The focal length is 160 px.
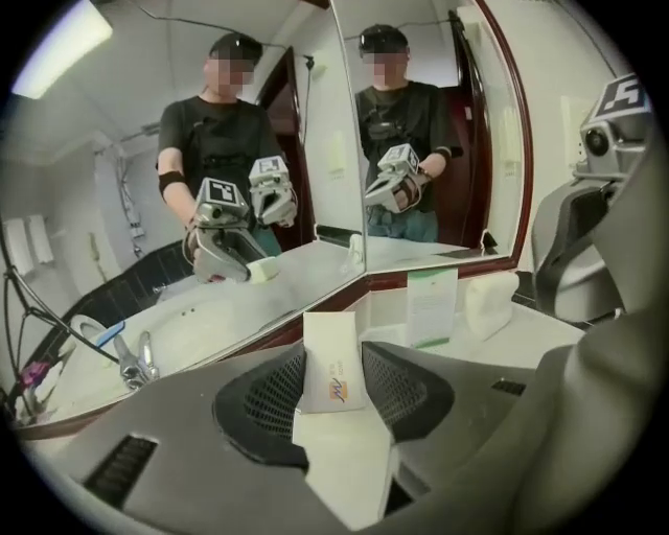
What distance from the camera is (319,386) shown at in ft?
0.311

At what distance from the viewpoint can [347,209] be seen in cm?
63.3

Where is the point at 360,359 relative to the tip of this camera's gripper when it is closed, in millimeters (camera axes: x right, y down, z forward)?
(12, 14, -9)

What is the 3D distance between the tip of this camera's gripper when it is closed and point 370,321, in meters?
0.213

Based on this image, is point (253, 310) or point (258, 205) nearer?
point (258, 205)

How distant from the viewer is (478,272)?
0.241m

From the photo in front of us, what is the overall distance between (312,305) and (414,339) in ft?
0.644

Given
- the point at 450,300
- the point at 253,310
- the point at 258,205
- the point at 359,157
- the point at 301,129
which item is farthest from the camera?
the point at 301,129

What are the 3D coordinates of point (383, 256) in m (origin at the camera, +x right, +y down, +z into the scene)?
(0.208, -0.037, 0.617)

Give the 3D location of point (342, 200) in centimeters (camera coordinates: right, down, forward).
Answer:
(4.6, -27.7, 63.4)

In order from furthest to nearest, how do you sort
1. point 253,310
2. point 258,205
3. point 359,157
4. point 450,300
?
point 253,310 > point 258,205 > point 450,300 > point 359,157

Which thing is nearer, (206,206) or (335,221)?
(206,206)

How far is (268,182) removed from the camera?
0.346 meters

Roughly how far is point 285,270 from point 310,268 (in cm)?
11.1

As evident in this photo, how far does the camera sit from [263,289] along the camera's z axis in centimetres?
52.8

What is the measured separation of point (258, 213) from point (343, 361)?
0.334 metres

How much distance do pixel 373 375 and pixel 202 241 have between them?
0.859 feet

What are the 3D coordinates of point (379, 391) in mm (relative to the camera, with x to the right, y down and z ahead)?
(30, 77, 79)

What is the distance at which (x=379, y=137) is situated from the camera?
57.5cm

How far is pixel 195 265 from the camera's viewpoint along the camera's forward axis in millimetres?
205

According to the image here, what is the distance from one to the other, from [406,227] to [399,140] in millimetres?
396

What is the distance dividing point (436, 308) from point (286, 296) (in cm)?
40.0

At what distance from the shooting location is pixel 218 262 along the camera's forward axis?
194mm

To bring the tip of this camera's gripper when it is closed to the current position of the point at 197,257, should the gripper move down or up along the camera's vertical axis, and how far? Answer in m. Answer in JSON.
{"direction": "up", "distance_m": 0.066}

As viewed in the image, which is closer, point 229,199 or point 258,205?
point 229,199

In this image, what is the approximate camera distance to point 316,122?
54.7 centimetres

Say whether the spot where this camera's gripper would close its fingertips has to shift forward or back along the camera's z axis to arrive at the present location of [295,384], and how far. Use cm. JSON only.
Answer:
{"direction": "back", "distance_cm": 2.4}
